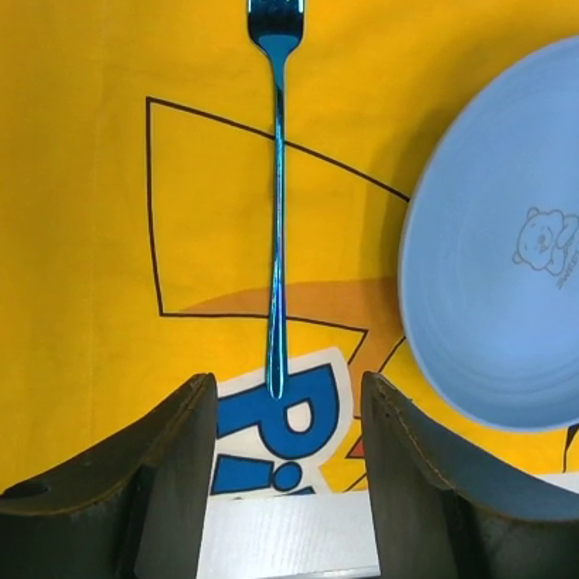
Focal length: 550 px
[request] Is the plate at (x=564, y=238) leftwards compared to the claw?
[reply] No.
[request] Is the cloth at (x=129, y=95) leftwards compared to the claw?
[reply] Yes.
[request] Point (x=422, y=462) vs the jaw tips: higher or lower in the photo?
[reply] Lower.
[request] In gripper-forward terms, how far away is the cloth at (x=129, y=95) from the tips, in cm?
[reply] 12.4
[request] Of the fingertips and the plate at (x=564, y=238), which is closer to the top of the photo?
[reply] The plate at (x=564, y=238).
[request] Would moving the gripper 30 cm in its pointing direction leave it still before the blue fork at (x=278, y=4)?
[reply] No.
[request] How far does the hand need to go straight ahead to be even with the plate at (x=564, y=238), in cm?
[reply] 14.2
